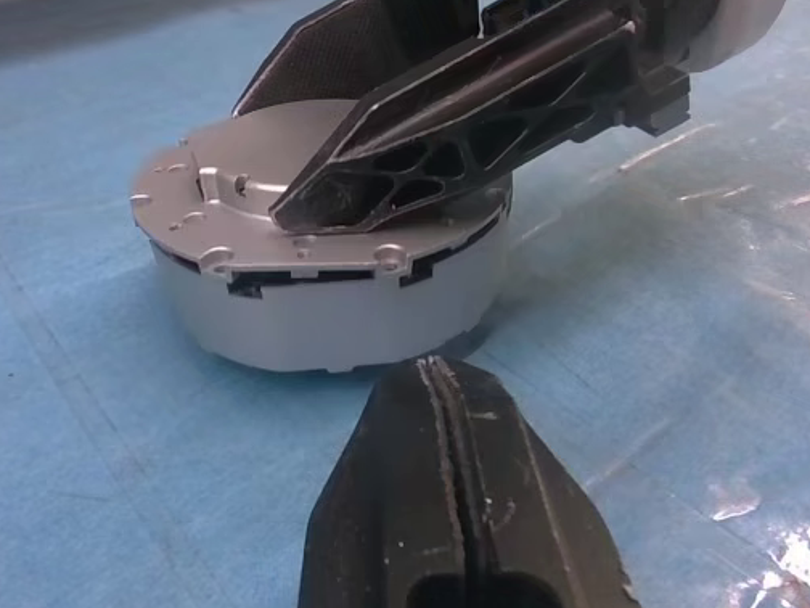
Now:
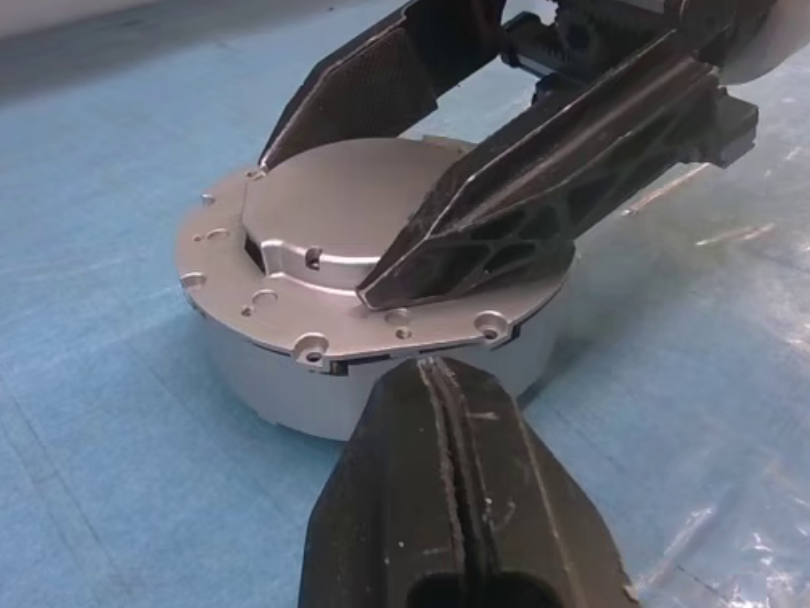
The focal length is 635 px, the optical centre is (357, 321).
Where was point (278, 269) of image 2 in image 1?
moved
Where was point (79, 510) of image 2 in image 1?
[98, 406]
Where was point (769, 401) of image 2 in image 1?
[728, 334]
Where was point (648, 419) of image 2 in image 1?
[616, 346]
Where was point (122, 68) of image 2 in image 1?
[140, 29]
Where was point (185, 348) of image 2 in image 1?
hidden
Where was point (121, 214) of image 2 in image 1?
[137, 160]
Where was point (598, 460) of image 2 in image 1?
[567, 378]
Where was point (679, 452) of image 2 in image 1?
[641, 374]
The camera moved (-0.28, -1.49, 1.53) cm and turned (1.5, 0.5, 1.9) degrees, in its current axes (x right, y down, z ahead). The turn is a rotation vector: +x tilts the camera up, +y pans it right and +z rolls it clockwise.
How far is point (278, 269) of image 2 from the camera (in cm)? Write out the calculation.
In image 1: it moved, so can't triangulate
Depth by eye ≈ 13.3 cm
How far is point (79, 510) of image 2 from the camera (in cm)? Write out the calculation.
In image 1: (98, 406)
Lens distortion: small
Corrected for the turn = (98, 406) rotated by (-1.5, -0.5, -1.9) degrees = (94, 432)
Parallax in y = 432 - 510 = -78 px
Pixels from centre = 432 - 321 = 111 px
Depth = (focal length × move down - pixels from centre × move ahead) / parallax = (635 × (-1.49) - 111 × 1.53) / (-78) = (-946.15 - 169.83) / (-78) = -1115.98 / (-78) = 14.3 cm
